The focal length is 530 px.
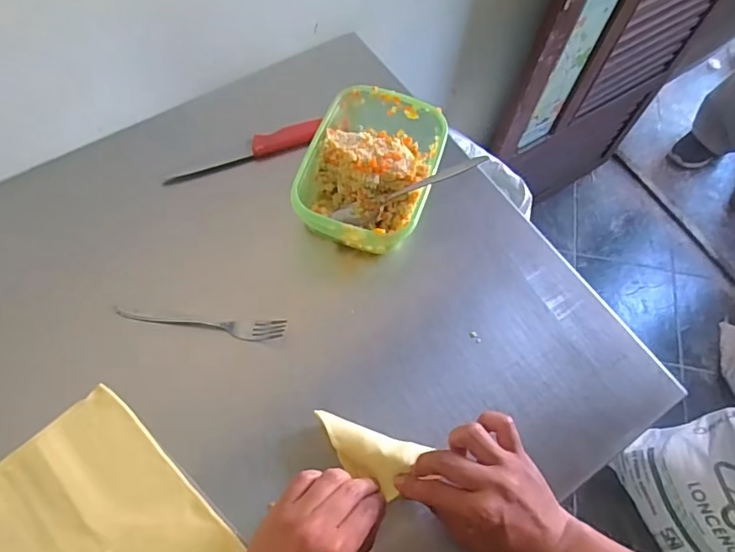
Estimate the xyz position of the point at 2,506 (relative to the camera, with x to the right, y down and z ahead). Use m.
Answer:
(-0.305, 0.192, 0.446)

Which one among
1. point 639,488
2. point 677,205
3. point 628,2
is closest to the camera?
point 628,2

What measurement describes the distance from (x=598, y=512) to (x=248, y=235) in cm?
121.2

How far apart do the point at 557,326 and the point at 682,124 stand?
1.689 m

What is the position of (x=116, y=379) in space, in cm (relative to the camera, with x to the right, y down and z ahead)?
(-23.6, 9.8, 50.2)

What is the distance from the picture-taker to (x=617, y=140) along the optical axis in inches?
65.20

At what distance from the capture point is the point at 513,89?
100.5 centimetres

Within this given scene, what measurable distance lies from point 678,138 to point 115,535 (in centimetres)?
199.2

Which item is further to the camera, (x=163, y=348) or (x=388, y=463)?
(x=163, y=348)

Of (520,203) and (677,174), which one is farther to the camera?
(677,174)

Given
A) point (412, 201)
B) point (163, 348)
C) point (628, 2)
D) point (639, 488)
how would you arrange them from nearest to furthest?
point (163, 348) < point (412, 201) < point (628, 2) < point (639, 488)

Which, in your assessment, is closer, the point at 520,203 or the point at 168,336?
the point at 168,336

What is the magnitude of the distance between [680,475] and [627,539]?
0.778 ft

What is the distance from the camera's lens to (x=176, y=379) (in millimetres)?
505

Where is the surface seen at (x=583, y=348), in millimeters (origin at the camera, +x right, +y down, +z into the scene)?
(223, 75, 552)

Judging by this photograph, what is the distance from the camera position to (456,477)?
41.9 cm

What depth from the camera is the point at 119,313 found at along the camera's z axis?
53.0 cm

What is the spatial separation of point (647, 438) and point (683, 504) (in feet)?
0.630

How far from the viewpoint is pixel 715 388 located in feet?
4.847

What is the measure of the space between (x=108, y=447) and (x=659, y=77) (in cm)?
150.0

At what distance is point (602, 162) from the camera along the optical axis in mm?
1762

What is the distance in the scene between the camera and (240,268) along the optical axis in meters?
0.574

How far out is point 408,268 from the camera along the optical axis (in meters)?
0.583
